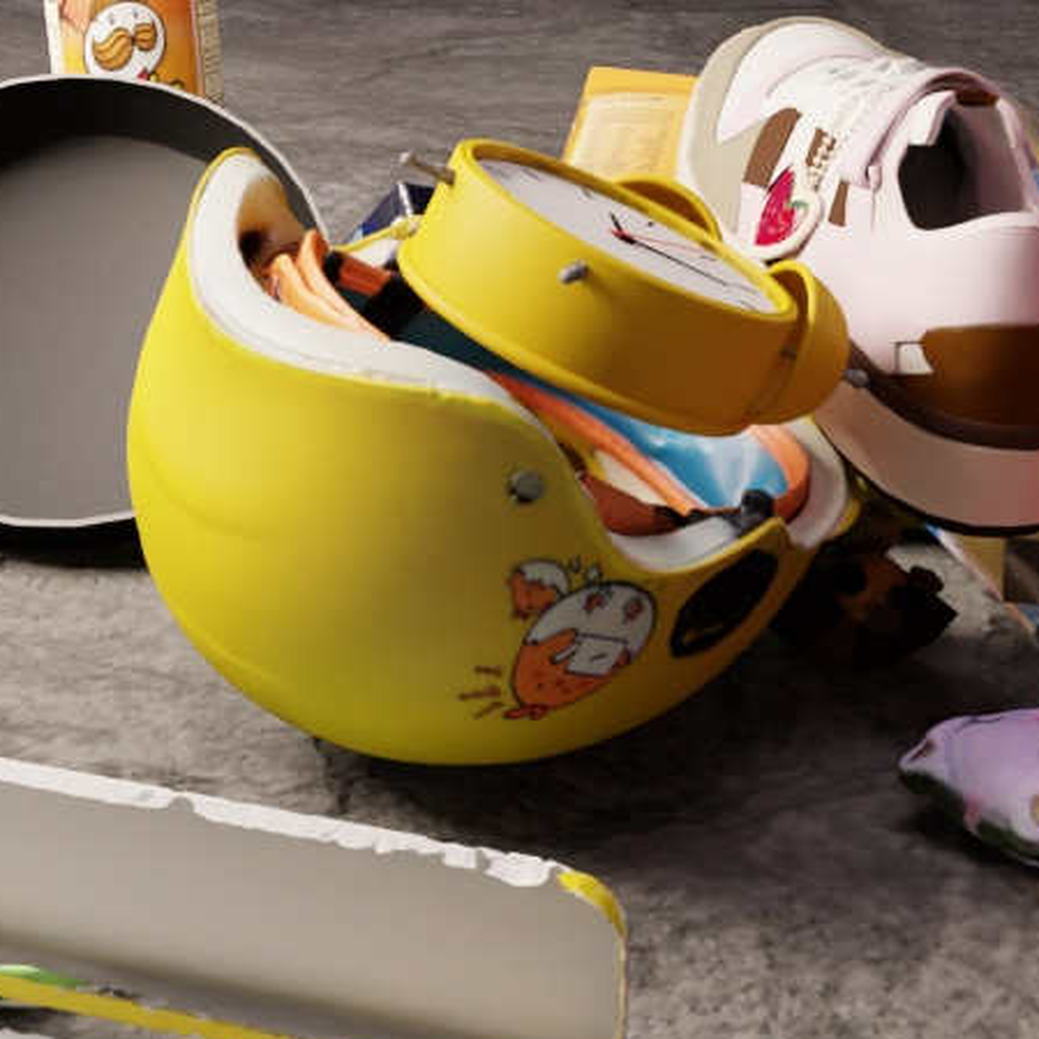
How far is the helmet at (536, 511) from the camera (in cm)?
66.7
